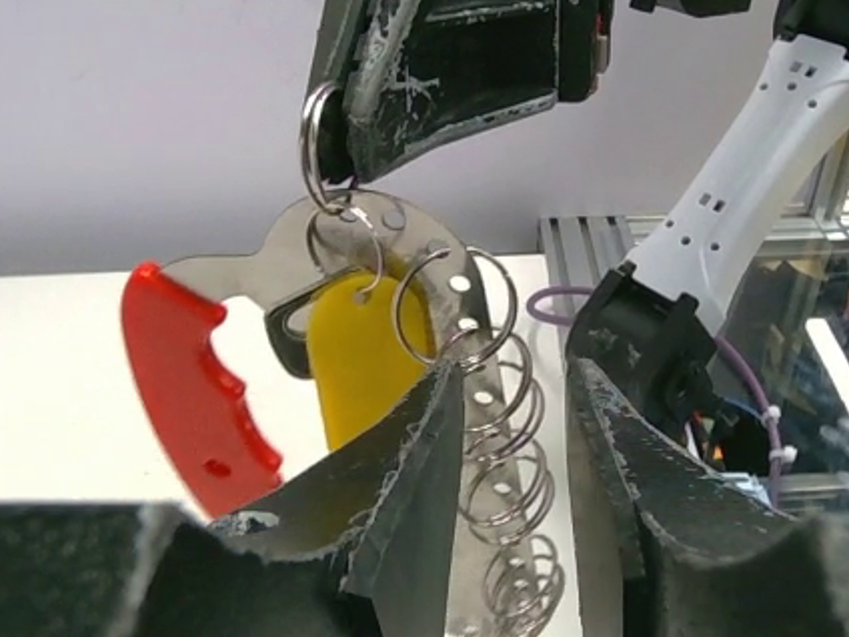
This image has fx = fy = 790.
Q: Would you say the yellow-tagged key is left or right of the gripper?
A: Left.
